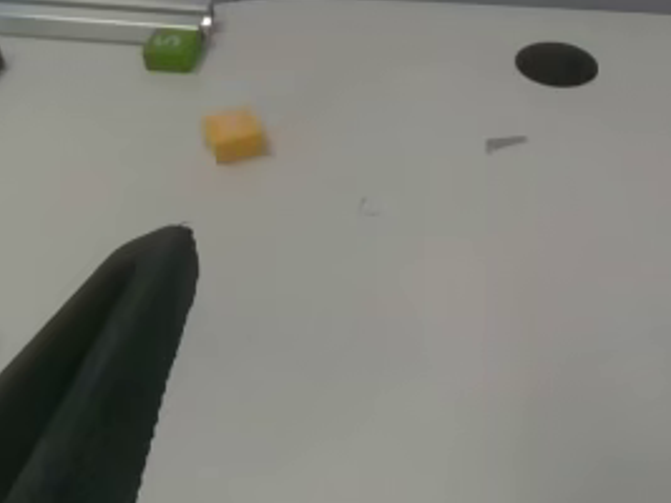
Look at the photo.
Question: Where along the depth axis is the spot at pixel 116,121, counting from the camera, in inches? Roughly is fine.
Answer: 21 inches

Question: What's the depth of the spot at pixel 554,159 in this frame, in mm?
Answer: 497 millimeters

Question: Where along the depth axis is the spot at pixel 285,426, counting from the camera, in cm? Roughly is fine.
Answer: 37 centimeters

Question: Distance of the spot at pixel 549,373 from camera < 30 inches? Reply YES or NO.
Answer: YES

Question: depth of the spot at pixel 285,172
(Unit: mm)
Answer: 496 millimeters

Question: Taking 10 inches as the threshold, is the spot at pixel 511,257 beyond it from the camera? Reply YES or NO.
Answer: YES

